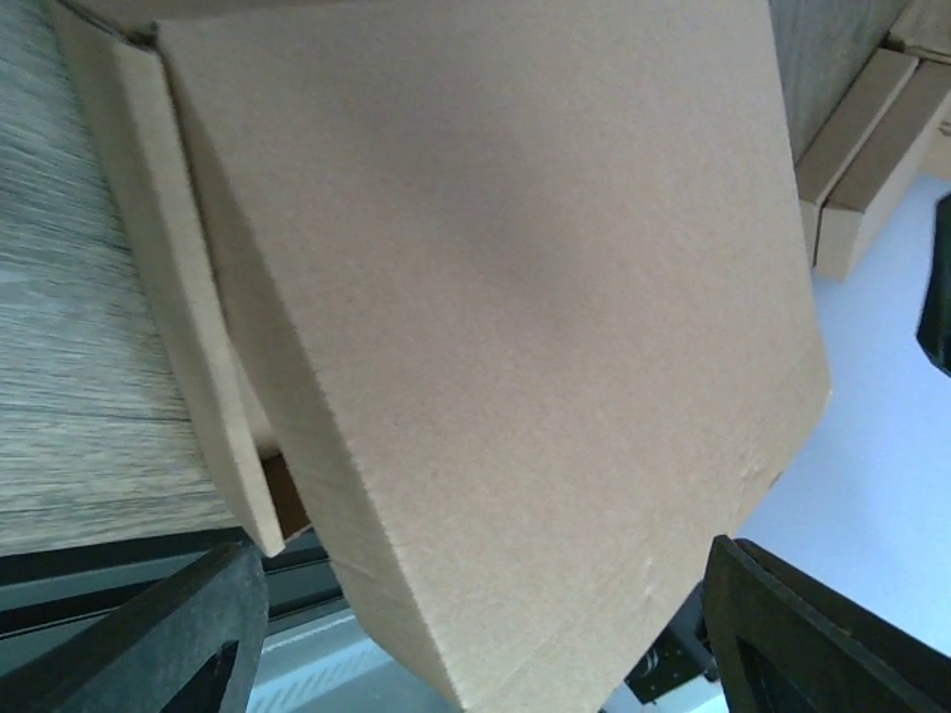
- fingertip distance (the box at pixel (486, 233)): 6.2 cm
